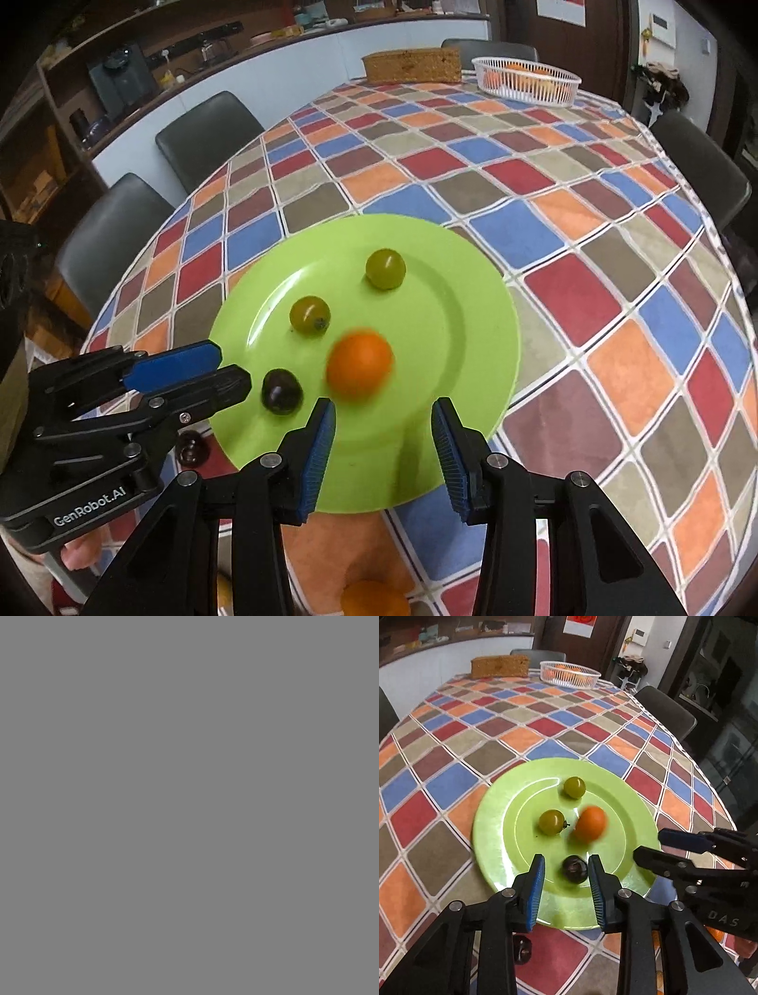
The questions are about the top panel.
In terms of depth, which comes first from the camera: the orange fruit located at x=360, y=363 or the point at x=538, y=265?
orange fruit located at x=360, y=363
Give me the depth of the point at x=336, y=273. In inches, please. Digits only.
9.0
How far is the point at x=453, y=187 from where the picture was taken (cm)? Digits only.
27.5
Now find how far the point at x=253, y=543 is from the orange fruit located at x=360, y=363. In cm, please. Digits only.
11.2
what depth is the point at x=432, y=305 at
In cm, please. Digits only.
19.7
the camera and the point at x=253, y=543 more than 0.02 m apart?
Yes.
